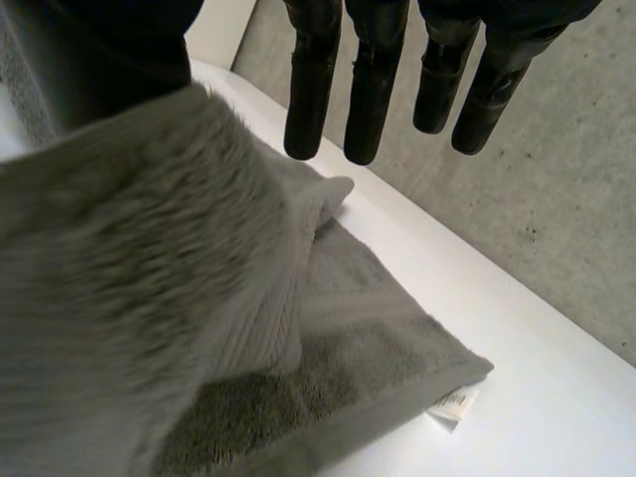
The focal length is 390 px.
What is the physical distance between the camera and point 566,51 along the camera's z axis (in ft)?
1.854

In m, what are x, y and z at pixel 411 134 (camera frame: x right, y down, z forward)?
(0.178, -0.185, 0.718)

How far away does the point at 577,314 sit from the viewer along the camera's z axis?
22.85 inches

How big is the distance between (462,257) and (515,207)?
0.399 feet

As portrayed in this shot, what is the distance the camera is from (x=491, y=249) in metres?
0.648

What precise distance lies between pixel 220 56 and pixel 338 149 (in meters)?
0.398

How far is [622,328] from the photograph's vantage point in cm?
55.0

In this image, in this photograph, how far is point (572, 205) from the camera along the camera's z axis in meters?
0.575

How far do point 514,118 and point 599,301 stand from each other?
302mm

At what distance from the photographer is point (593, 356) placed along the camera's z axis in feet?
1.705

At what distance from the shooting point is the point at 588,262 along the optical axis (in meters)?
0.568

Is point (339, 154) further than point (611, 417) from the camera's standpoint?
Yes

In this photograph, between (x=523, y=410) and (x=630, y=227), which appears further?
(x=630, y=227)

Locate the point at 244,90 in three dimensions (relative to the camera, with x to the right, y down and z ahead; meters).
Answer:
(-0.153, -0.318, 0.860)

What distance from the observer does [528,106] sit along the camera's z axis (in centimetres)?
60.1

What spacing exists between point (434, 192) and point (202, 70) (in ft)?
1.827

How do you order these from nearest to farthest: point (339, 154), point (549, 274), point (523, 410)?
point (523, 410), point (549, 274), point (339, 154)
